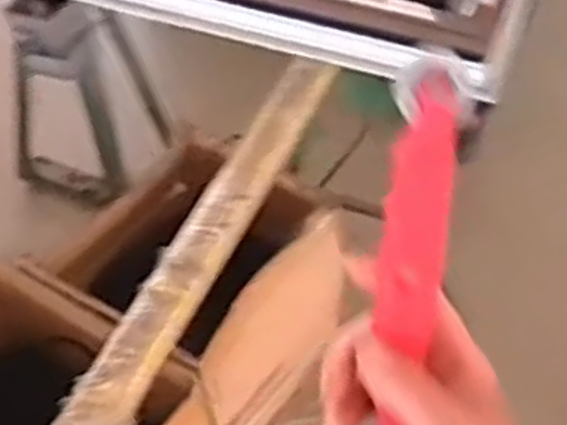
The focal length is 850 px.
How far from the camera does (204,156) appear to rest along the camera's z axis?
1.726 metres

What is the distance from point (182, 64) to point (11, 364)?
0.698 m

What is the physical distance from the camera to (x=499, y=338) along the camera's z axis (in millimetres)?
1687

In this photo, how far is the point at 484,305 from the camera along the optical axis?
1.674 m

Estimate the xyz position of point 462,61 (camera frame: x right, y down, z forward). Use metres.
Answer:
(0.232, -0.195, 1.097)

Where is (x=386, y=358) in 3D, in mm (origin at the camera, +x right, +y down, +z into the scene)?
(45, 64, 364)

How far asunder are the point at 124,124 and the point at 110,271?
0.391 meters

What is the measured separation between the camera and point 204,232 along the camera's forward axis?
93.9 centimetres

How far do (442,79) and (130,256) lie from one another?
148.1 cm

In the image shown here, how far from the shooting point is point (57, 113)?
7.740ft

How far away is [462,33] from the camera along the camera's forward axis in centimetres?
107.6

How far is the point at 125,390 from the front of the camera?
81.5cm

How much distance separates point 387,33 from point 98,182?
120.5 cm

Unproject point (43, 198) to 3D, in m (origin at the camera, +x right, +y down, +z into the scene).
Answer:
(-0.596, -0.032, 2.188)

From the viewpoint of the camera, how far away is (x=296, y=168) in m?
1.660

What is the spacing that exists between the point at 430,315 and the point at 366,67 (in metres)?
0.807

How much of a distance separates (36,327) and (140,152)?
555 millimetres

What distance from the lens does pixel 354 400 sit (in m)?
0.380
